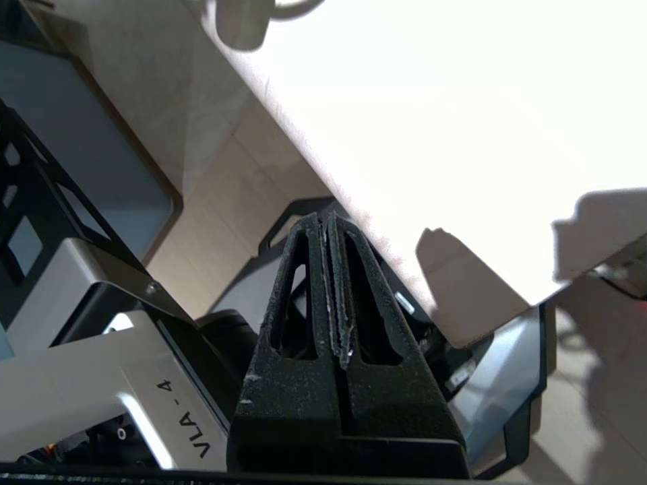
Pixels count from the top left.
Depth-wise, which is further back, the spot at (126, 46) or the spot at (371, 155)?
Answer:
The spot at (126, 46).
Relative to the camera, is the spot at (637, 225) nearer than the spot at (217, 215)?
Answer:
Yes.
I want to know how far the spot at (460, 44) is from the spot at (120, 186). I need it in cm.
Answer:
121 cm.
